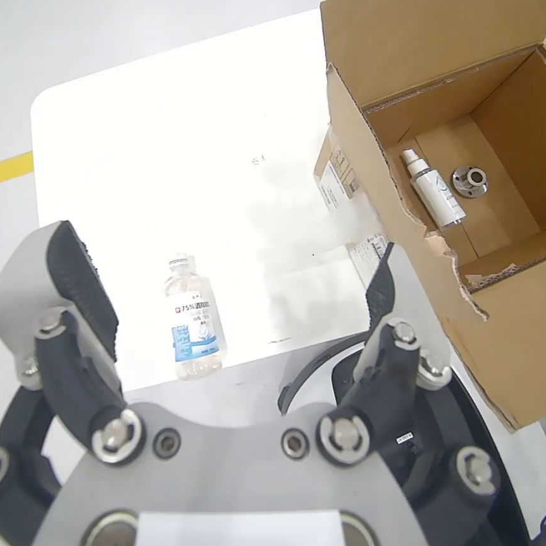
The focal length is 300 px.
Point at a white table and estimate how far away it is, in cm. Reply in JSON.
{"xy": [143, 135], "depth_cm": 54.1}
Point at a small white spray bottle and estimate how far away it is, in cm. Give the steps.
Location: (431, 189)
Endpoints: (407, 149), (454, 224)
Apparent size = √((454 - 407)² + (224 - 149)²) = 89 px
True size ≈ 13.3 cm
Distance from the camera = focal length · true size / apparent size = 300 · 13.3 / 89 = 44.8 cm
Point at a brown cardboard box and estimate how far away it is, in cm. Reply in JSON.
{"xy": [538, 336], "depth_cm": 26.3}
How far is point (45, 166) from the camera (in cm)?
55.5
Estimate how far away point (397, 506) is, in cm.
5.0
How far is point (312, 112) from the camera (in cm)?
52.3
